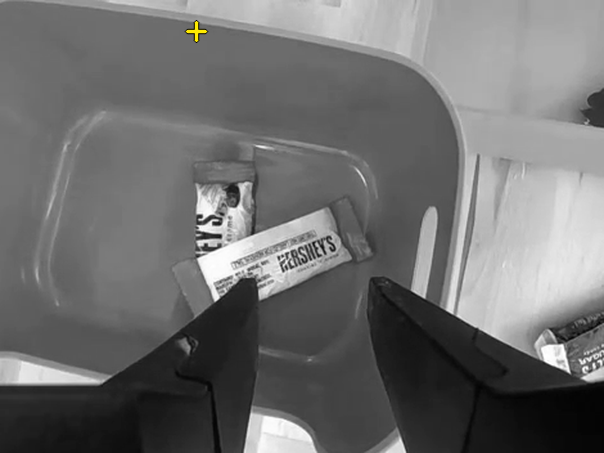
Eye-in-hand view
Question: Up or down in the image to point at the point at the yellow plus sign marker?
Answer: up

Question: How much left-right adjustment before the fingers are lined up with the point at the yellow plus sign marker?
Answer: 44 millimeters left

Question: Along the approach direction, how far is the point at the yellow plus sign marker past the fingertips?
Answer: 77 millimeters

